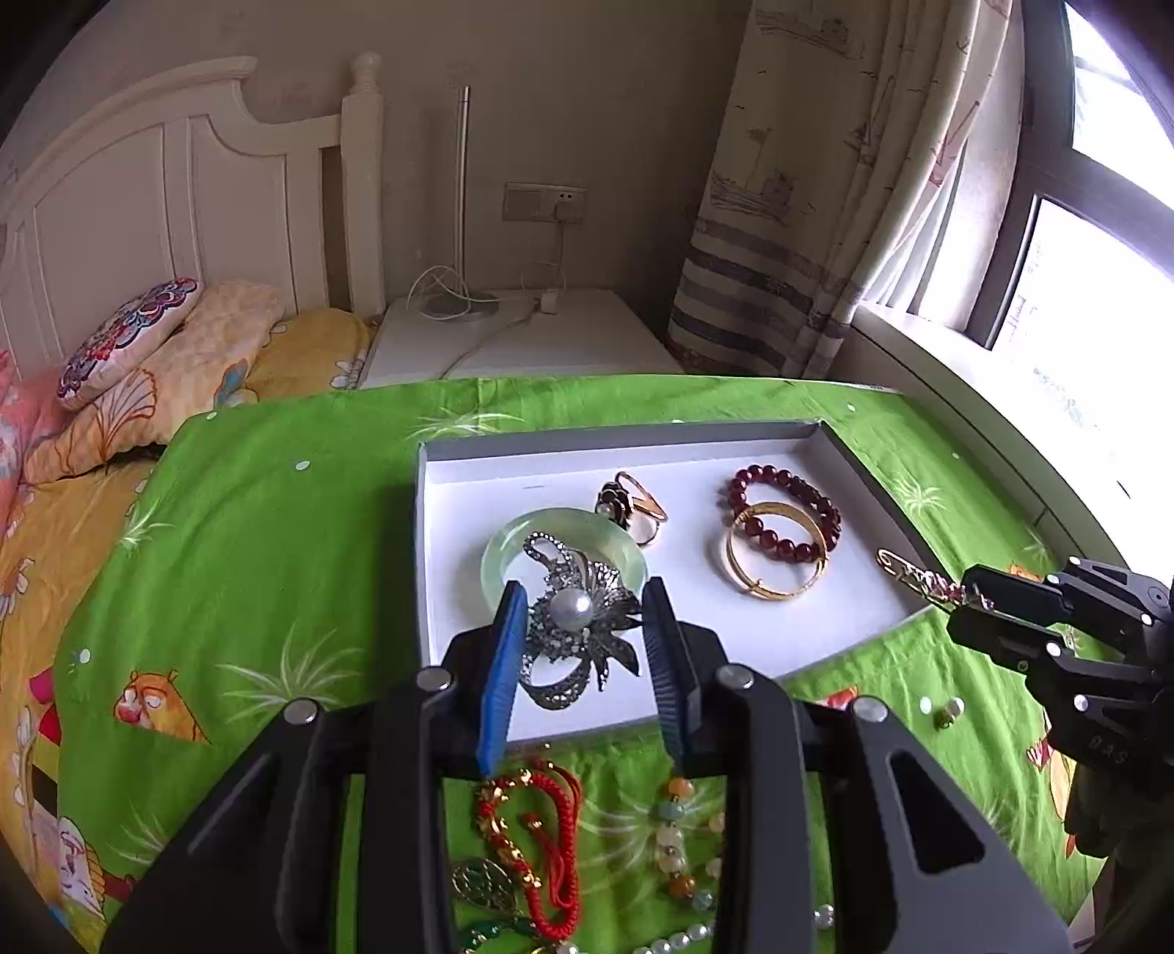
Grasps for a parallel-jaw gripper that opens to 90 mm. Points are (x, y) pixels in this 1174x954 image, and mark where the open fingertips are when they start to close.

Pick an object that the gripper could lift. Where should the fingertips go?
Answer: [[716, 498], [842, 558]]

